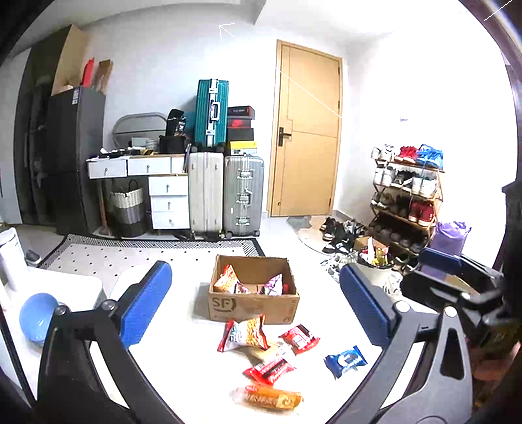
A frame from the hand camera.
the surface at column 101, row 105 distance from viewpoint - 1.6 m
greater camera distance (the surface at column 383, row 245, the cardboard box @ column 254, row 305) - the surface at column 383, row 245
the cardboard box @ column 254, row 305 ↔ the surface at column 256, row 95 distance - 2.5 m
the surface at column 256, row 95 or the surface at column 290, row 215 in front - the surface at column 256, row 95
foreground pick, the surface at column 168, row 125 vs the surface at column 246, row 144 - the surface at column 168, row 125
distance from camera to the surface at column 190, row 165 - 1.8 m
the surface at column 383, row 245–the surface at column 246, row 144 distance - 1.7 m
